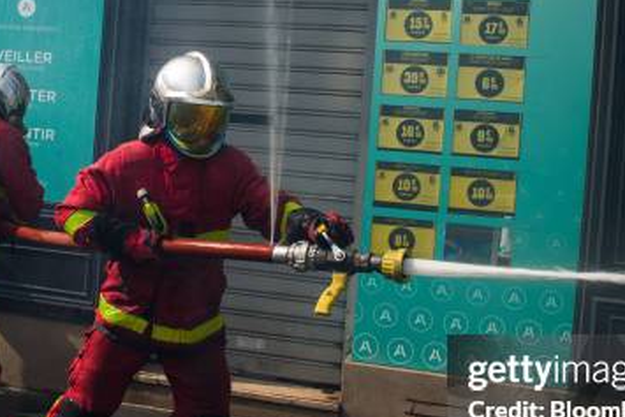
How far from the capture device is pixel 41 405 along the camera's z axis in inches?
271

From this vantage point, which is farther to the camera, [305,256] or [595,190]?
[595,190]

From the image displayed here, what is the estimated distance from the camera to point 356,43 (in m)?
6.89

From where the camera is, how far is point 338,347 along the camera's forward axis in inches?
273

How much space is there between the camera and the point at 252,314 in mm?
7181

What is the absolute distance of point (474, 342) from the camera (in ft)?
20.8

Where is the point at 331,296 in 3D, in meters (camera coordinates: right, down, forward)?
(0.08, 0.38, 4.39)

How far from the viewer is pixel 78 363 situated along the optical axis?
462cm

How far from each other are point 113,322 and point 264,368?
2.70 meters

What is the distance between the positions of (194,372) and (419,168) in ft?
8.45

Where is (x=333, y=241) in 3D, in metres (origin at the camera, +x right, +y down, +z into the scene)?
(0.09, 0.14, 4.35)

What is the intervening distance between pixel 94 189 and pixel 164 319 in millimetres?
649

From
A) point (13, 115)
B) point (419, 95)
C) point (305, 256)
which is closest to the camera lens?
point (305, 256)

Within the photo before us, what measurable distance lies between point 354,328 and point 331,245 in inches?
95.1

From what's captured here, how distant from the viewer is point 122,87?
7.31 m

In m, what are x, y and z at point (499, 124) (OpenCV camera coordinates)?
(1.17, -0.53, 6.36)

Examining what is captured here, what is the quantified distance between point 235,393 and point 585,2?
133 inches

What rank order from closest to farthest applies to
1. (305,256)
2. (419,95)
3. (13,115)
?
(305,256) → (13,115) → (419,95)

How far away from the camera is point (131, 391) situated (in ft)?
23.3

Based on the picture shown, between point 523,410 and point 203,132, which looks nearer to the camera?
point 203,132

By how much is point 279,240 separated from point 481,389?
2270mm

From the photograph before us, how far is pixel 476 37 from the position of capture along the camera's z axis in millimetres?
6414
